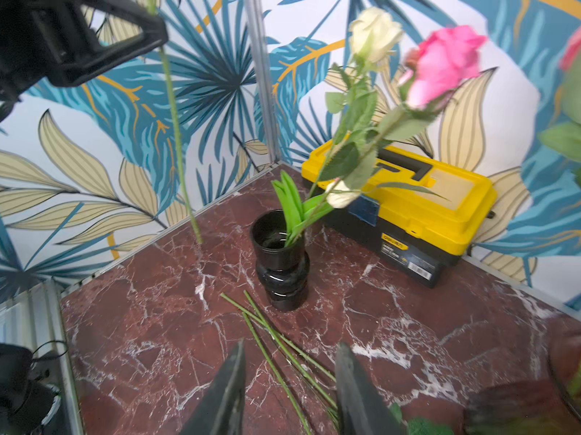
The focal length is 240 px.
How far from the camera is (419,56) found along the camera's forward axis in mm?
178

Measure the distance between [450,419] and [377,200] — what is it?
1.094 feet

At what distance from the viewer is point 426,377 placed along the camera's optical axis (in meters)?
0.403

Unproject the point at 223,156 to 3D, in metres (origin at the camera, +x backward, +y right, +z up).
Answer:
(-0.810, -0.224, 0.192)

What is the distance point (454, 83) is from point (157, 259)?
679 millimetres

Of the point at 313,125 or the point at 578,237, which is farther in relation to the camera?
the point at 313,125

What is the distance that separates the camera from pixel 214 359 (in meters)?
0.452

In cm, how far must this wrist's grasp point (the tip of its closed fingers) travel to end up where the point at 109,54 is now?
22.3

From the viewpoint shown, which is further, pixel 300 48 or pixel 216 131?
pixel 216 131

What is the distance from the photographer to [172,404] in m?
0.410

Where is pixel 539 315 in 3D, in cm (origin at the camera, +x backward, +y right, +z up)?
(-45.3, 45.5, -16.8)

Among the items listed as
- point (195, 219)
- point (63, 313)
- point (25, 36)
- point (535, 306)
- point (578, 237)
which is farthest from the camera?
point (195, 219)

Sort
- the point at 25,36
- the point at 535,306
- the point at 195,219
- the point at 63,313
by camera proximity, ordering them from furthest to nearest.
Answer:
the point at 195,219
the point at 63,313
the point at 535,306
the point at 25,36

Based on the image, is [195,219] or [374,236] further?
[195,219]

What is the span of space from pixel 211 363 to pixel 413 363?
0.354m

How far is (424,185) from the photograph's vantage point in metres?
0.456

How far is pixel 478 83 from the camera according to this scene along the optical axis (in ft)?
1.367

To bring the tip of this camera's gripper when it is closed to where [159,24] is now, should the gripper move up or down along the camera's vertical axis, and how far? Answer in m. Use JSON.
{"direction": "up", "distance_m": 0.178}

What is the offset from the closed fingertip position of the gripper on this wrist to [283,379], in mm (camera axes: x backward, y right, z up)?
(-324, -12, -208)

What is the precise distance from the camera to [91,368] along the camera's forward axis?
46.1cm

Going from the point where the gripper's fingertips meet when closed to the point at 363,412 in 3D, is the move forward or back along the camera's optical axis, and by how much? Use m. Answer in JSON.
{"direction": "back", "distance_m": 0.033}

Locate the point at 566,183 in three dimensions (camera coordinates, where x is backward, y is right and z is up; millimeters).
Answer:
(-399, 449, 51)

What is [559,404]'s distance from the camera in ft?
0.743

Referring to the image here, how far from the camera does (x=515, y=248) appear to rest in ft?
1.639

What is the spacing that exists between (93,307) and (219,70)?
2.101 ft

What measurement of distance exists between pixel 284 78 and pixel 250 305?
608 millimetres

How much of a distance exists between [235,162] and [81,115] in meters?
0.425
